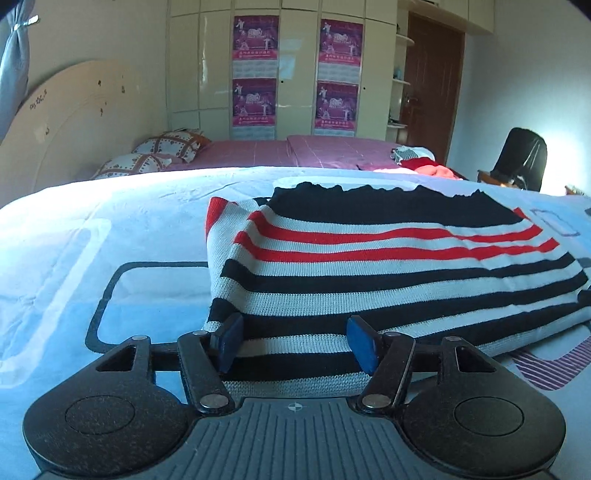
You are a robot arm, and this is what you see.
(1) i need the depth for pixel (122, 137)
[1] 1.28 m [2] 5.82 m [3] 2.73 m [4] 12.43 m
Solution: 1
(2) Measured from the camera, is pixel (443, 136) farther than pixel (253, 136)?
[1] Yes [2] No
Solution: 1
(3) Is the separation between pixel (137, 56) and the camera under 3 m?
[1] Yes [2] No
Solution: 1
